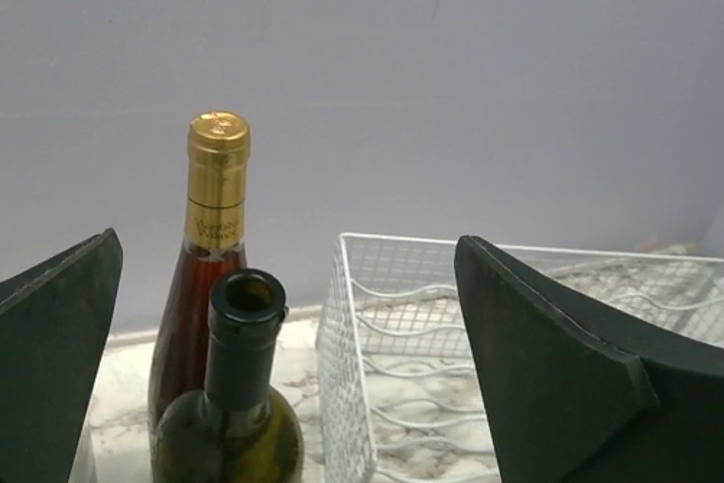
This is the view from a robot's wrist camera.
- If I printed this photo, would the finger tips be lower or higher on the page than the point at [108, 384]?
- higher
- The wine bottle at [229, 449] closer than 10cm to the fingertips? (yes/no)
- no
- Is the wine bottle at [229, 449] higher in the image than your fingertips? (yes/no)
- no
